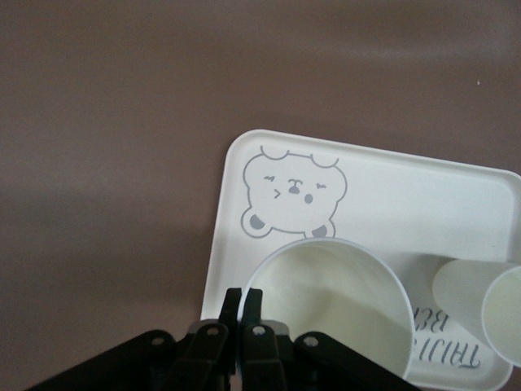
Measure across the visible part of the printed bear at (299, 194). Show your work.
Real span ≈ 9.6 cm
Opposite edges: (247, 192), (344, 196)
Apparent span = √((344 − 247)² + (196 − 192)²) = 97 px
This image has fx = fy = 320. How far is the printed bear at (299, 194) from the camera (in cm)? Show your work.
Depth = focal length × real span ÷ apparent span = 320 × 9.6 ÷ 97 = 31.7 cm
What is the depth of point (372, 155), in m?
0.314
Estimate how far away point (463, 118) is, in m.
0.323
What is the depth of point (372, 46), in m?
0.320
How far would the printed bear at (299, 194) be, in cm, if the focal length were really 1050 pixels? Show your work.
Depth = focal length × real span ÷ apparent span = 1050 × 9.6 ÷ 97 = 103.9 cm
